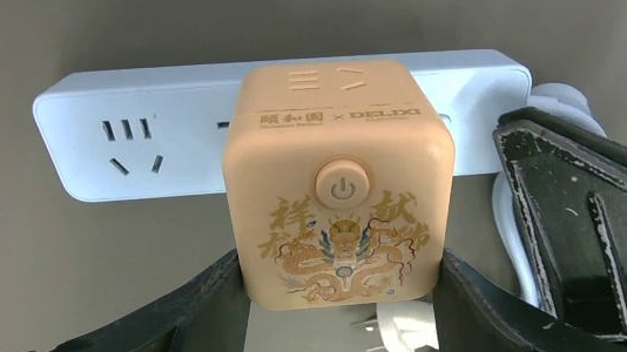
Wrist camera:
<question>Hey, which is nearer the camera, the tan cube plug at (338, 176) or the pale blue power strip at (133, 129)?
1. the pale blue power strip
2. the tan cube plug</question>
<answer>2. the tan cube plug</answer>
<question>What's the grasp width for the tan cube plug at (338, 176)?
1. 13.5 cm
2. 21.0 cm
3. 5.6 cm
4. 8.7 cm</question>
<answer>3. 5.6 cm</answer>
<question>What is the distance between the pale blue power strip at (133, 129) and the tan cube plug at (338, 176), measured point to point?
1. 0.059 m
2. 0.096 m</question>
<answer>2. 0.096 m</answer>
